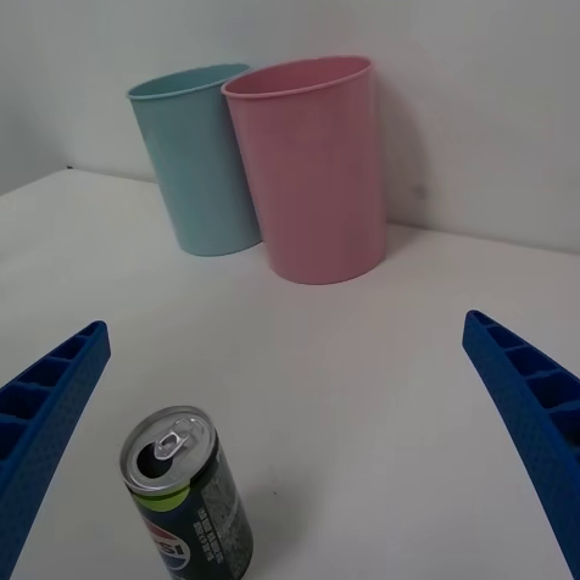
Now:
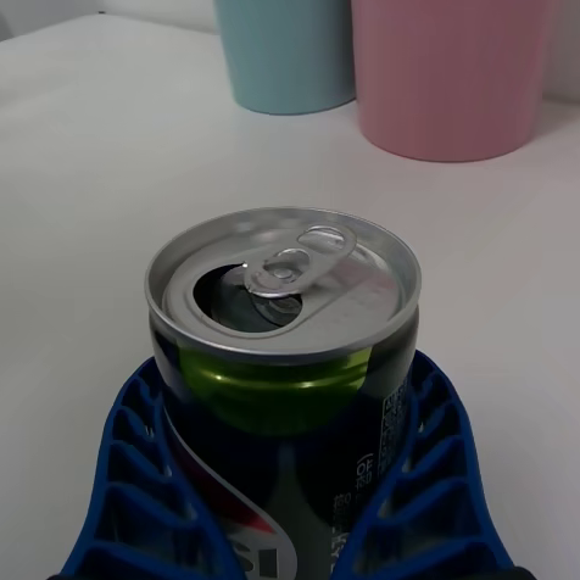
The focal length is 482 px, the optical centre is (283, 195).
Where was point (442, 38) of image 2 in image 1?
[302, 208]
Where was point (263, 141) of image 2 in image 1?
[200, 280]
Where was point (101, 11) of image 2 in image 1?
[69, 166]
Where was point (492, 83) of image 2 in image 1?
[341, 231]
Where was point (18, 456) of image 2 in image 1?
[44, 519]
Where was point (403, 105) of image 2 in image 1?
[289, 249]
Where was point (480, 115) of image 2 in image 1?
[338, 251]
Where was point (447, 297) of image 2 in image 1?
[312, 381]
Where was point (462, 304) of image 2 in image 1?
[320, 384]
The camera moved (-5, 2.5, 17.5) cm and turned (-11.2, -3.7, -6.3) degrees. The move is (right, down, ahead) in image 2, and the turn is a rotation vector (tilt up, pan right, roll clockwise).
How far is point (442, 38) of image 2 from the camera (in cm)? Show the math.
Same point in image 1: (302, 208)
Lens distortion: small
With the camera's turn undone = (302, 208) rotated by (11.2, 3.7, 6.3) degrees = (337, 117)
Shift in x = 337 - 442 = -105 px
Pixels from centre = 337 - 283 = 54 px
Depth = (focal length · move right - pixels from centre · move ahead) / shift = (482 · (-5) - 54 · 17.5) / (-105) = (-2410 - 945) / (-105) = -3355 / (-105) = 32.0 cm
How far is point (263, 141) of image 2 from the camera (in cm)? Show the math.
Same point in image 1: (200, 280)
Lens distortion: small
With the camera's turn undone = (200, 280) rotated by (11.2, 3.7, 6.3) degrees = (229, 177)
Shift in y = 177 - 141 = 36 px
Pixels from centre = 177 - 195 = -18 px
Depth = (focal length · move down - pixels from centre · move ahead) / shift = (482 · 2.5 - (-18) · 17.5) / 36 = (1205 - (-315)) / 36 = 1520 / 36 = 42.2 cm
